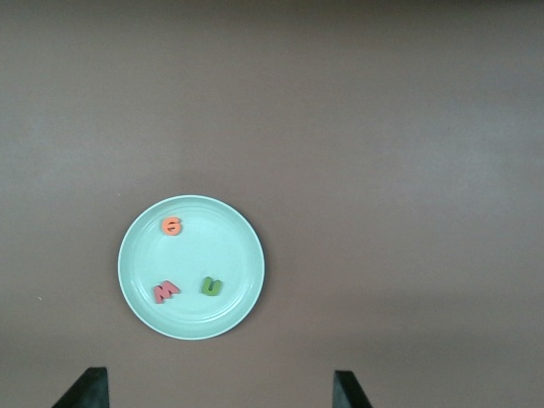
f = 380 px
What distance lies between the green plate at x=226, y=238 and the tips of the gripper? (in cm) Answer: Approx. 37.3 cm.
